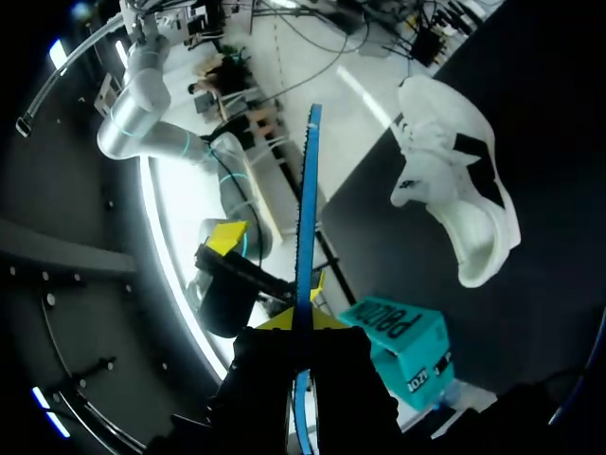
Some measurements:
> What's the range from the camera to point (x=223, y=108)? (Unit: m)
2.92 m
> What's the range from the camera to point (x=287, y=207)? (Unit: m)
3.30 m
> What's the range from the camera to point (x=145, y=247)? (Unit: m)
2.46 m
> What's the range from the camera to point (x=365, y=89)? (Unit: m)
1.11 m
> What's the range from the camera to point (x=186, y=314)? (Unit: m)
2.33 m
> What's the range from the camera to point (x=329, y=208)? (Unit: m)
0.78 m
> What's the camera depth reading for point (x=439, y=194)? (Unit: m)
0.16 m
